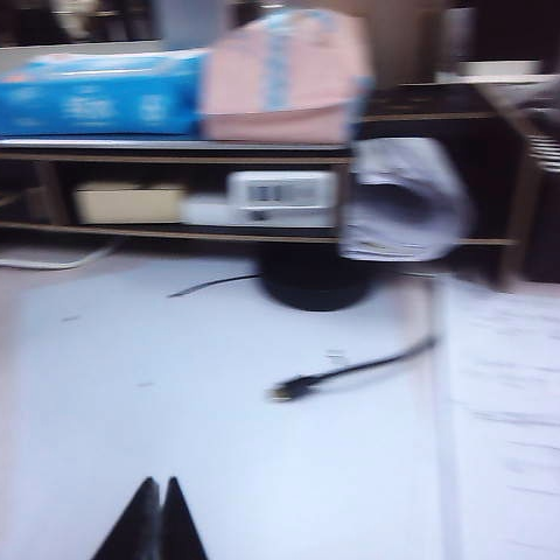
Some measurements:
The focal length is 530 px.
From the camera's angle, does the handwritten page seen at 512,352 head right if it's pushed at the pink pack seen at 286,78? no
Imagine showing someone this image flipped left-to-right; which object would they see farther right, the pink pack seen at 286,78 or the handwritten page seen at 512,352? the pink pack
